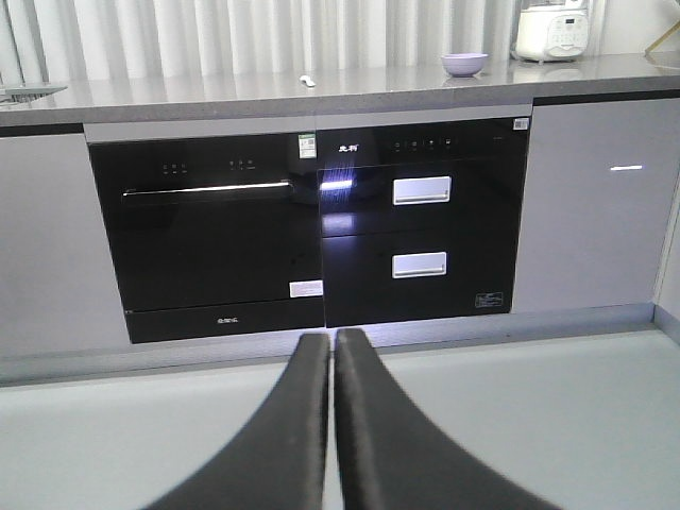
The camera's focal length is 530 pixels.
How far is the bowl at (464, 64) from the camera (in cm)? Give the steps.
True span ~ 11.6 cm
Endpoints: (442, 64), (483, 64)
Apparent span = 483 - 442 = 41 px
Depth = focal length * true span / apparent span = 530 * 11.6 / 41 = 150.0 cm
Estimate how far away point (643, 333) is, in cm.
173.2
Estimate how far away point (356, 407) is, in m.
0.09
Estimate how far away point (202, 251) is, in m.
1.49
